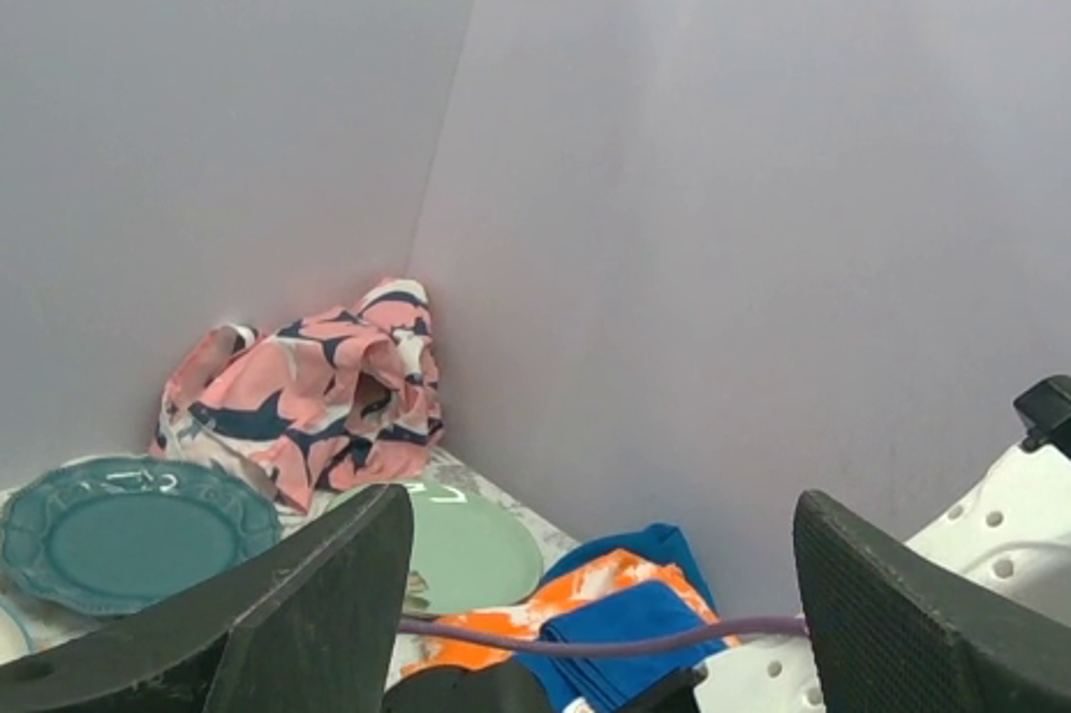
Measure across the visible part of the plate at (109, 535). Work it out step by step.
Real size ≈ 19.9 cm
Opposite edges: (3, 570), (249, 488)
Apparent size = sqrt((249 - 3)^2 + (570 - 488)^2) = 259 px
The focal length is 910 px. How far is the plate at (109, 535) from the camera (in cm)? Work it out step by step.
Depth = focal length * real size / apparent size = 910 * 19.9 / 259 = 69.9 cm
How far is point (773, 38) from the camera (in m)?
0.755
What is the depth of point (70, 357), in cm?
75.5
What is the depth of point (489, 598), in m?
0.784
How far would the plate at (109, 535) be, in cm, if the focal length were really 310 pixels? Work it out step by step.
Depth = focal length * real size / apparent size = 310 * 19.9 / 259 = 23.8 cm
